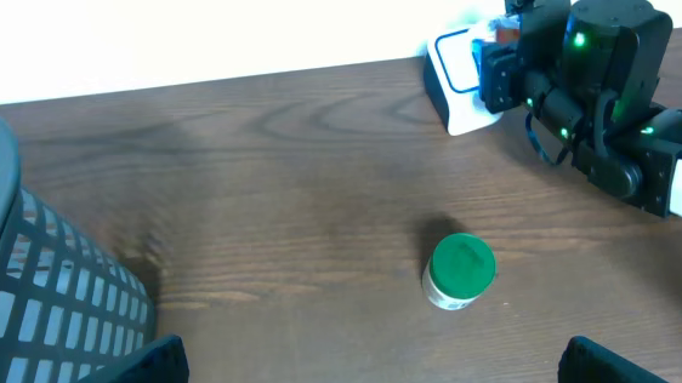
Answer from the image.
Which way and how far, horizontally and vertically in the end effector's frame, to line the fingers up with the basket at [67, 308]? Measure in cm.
left: 22.4, then down: 11.5
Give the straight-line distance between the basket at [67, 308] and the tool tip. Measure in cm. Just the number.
29.7
